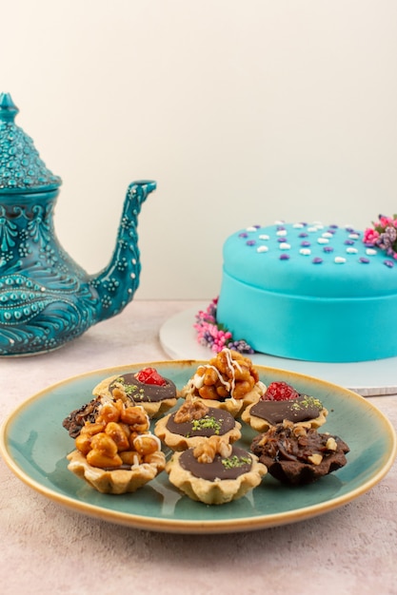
Please tell me how long the tartlet with walnut @ (x=214, y=471) is.
Answer: 6.4cm
What's the spatial distance between the tartlet with walnut @ (x=214, y=471) and the teapot spout @ (x=124, y=256)?
Answer: 42.9cm
Actual length of the teapot spout @ (x=124, y=256), please.
Answer: 13.7cm
Which of the teapot spout @ (x=124, y=256) and the pastry shell @ (x=214, y=487) is at the greater distance from the camera?
Answer: the teapot spout
Please report the distance between the lens and the chocolate frosting @ (x=217, y=465).
Answer: 83.2cm
